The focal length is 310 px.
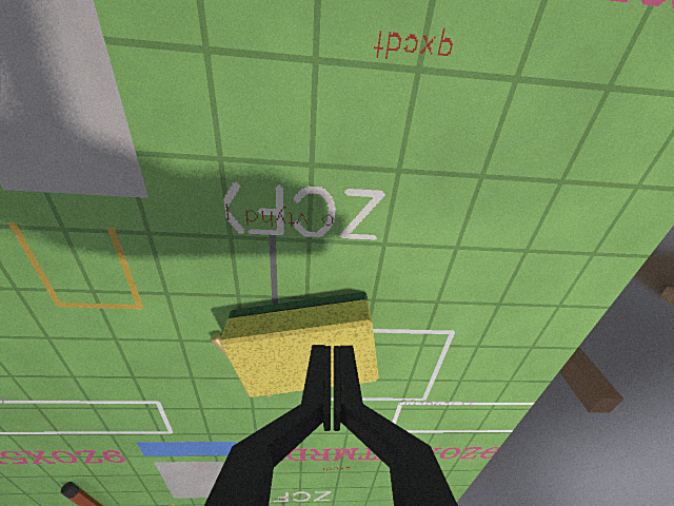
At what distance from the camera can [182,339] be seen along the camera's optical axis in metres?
0.203

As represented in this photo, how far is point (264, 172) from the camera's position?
143 millimetres

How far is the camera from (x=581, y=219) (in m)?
0.164

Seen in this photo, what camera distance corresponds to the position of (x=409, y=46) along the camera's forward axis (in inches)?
4.63

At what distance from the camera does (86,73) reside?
0.387ft

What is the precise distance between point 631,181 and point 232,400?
29.1 cm

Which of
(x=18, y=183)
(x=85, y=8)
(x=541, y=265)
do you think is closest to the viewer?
(x=85, y=8)

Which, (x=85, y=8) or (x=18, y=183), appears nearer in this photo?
(x=85, y=8)

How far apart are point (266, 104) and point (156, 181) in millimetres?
64

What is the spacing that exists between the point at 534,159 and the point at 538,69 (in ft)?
0.127

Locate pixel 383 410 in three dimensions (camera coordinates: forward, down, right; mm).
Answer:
(262, 135, 40)

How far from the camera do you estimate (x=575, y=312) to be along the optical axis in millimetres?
204

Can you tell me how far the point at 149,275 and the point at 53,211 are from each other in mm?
52

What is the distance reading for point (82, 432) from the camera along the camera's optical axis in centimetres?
26.1

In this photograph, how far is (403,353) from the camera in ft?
0.724

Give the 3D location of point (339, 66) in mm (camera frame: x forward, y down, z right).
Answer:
(120, -73, 1)

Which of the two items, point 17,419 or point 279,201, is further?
point 17,419
